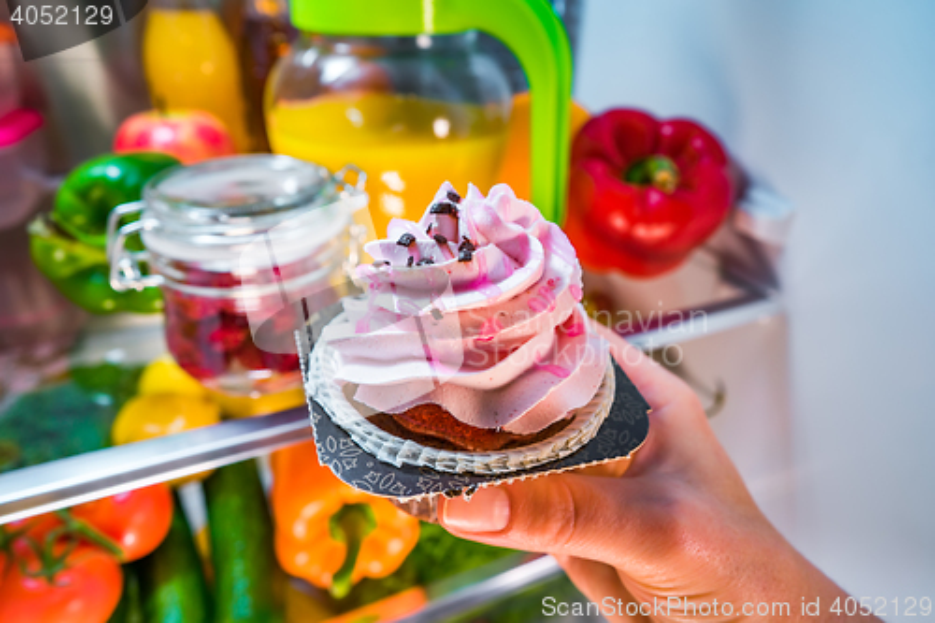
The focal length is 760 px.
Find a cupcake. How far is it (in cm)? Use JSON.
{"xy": [466, 341], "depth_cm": 21.0}
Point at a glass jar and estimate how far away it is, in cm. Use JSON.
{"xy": [240, 262], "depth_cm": 27.6}
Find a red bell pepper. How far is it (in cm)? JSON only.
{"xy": [644, 191], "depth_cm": 36.6}
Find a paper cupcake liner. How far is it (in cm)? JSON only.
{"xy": [442, 457], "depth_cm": 20.6}
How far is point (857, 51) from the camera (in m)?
0.309
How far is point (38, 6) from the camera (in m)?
0.317
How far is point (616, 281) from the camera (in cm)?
39.1
